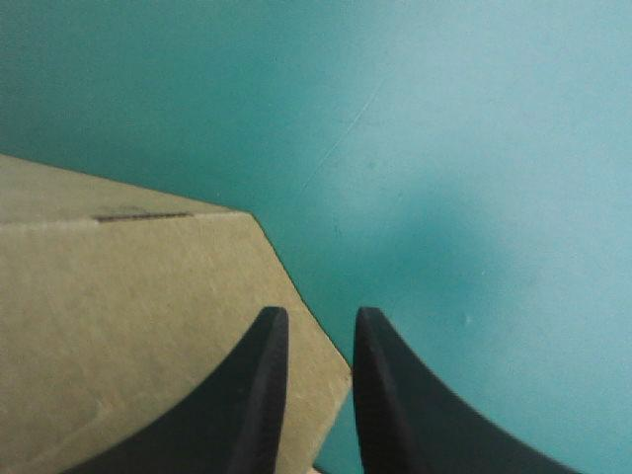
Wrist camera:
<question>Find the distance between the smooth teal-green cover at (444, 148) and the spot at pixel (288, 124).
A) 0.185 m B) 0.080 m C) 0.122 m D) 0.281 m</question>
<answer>B)</answer>
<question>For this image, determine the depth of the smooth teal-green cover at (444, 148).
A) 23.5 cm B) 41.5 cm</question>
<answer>A)</answer>
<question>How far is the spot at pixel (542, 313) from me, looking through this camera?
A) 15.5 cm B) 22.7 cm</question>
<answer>B)</answer>
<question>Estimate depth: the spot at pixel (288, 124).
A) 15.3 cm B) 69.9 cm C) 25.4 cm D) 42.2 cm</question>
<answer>C)</answer>
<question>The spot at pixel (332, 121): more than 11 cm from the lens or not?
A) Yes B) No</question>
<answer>A)</answer>
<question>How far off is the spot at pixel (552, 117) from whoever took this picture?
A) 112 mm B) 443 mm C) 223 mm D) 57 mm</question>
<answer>C)</answer>
